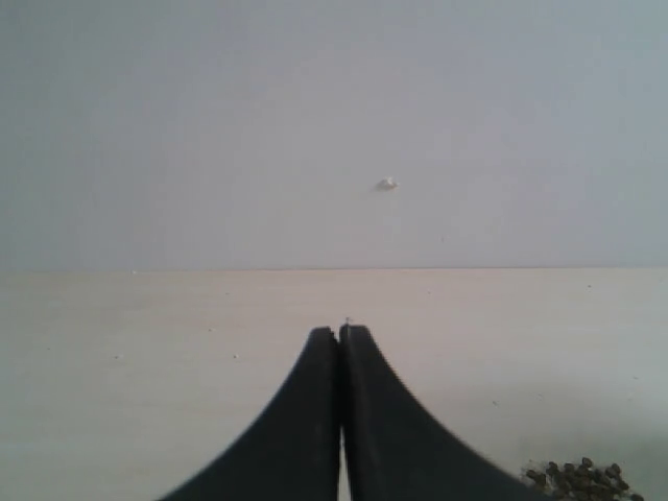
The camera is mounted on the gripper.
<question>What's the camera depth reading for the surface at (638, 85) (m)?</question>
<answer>It's 0.655 m away.</answer>
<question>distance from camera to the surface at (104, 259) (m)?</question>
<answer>Maybe 0.689 m.</answer>
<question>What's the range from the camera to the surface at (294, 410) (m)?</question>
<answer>It's roughly 0.081 m from the lens.</answer>
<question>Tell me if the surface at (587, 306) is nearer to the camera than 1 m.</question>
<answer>Yes.</answer>
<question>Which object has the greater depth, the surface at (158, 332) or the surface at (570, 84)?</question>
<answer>The surface at (570, 84) is the farther one.</answer>
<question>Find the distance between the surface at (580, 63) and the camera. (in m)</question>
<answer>0.638 m from the camera.</answer>
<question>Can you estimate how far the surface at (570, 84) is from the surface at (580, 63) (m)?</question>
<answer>0.026 m or so.</answer>
